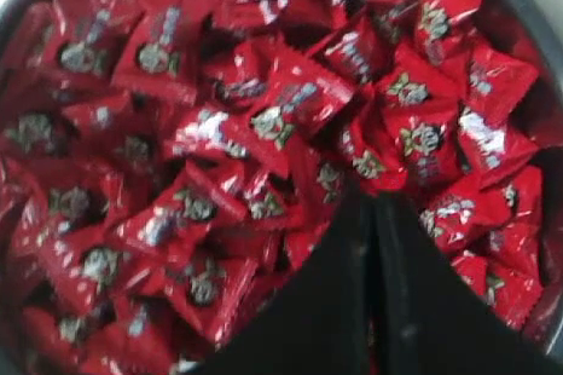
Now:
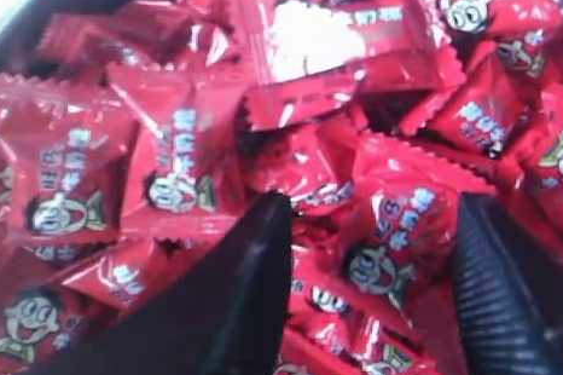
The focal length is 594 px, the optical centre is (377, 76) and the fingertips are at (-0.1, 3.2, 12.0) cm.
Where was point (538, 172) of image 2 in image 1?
[385, 97]
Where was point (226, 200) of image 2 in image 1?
[185, 74]
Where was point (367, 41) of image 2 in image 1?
out of view
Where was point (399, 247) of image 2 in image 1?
[288, 112]
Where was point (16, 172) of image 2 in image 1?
[58, 25]
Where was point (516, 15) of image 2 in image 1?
out of view
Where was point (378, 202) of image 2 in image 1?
[280, 86]
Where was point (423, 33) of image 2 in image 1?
out of view
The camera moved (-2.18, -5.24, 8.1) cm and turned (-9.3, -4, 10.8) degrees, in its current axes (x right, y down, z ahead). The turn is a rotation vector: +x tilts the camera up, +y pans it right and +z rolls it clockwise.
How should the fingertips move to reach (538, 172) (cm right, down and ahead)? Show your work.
In image 1: (385, 97)
Lens distortion: small
Without the rotation = (385, 97) rotated by (9.3, 4, -10.8) degrees = (421, -5)
Disparity in y = -5 - 172 = -177 px
Pixels from centre = -5 - 76 = -81 px
Depth = (focal length * move down - pixels from centre * move ahead) / disparity = (594 * (-5.24) - (-81) * 8.1) / (-177) = (-3112.56 - (-656.1)) / (-177) = -2456.46 / (-177) = 13.9 cm
Right of the camera = (x - centre x) * depth / focal length = (538 - 377) * 13.9 / 594 = 3.8 cm
Down from the camera = (y - centre y) * depth / focal length = (172 - 76) * 13.9 / 594 = 2.2 cm
Offset = (right, down, depth) - fingertips = (3.8, 2.2, 13.9) - (-0.1, 3.2, 12.0) = (3.9, -1.0, 1.9) cm
Between the fingers? no
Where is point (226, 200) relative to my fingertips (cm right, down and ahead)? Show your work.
In image 1: (185, 74)
Lens distortion: small
Without the rotation = (185, 74) rotated by (9.3, 4, -10.8) degrees = (222, 10)
Disparity in y = 10 - 200 = -190 px
Pixels from centre = 10 - 76 = -66 px
Depth = (focal length * move down - pixels from centre * move ahead) / disparity = (594 * (-5.24) - (-66) * 8.1) / (-190) = (-3112.56 - (-534.6)) / (-190) = -2577.96 / (-190) = 13.6 cm
Right of the camera = (x - centre x) * depth / focal length = (226 - 377) * 13.6 / 594 = -3.5 cm
Down from the camera = (y - centre y) * depth / focal length = (200 - 76) * 13.6 / 594 = 2.8 cm
Offset = (right, down, depth) - fingertips = (-3.5, 2.8, 13.6) - (-0.1, 3.2, 12.0) = (-3.4, -0.4, 1.6) cm
Between the fingers? no
